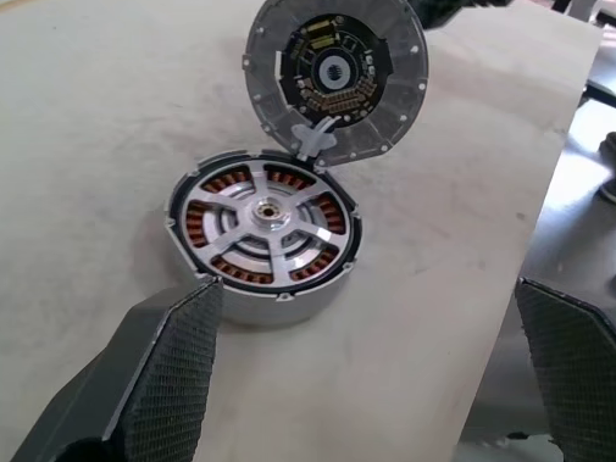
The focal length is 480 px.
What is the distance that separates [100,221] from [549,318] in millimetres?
212

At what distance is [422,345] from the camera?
226 mm

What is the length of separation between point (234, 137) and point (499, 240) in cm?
17.4

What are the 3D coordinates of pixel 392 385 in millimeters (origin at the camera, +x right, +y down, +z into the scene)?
(38, 70, 209)

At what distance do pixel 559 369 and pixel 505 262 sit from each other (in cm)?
20.1

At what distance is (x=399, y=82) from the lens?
221 millimetres

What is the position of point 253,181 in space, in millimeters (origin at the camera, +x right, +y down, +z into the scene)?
(-27, -25, 240)

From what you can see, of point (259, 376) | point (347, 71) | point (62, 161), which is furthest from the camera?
point (62, 161)

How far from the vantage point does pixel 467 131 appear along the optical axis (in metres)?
0.353

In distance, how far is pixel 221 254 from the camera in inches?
8.31

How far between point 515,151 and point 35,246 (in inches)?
12.34

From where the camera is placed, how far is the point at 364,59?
221 millimetres

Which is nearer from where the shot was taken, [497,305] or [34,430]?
[34,430]

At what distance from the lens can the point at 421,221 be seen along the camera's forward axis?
281 millimetres

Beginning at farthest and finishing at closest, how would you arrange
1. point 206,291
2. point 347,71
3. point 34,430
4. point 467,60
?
1. point 467,60
2. point 347,71
3. point 206,291
4. point 34,430

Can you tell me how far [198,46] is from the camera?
0.352m

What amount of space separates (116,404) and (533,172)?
0.338 meters

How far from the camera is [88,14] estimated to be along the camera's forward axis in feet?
1.156

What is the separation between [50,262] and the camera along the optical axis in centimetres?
21.9

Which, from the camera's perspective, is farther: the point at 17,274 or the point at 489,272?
the point at 489,272

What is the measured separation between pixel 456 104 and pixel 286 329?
9.76 inches

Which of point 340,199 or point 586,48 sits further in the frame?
point 586,48

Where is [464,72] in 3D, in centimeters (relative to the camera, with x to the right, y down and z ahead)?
(13.5, -13.7, 40.9)
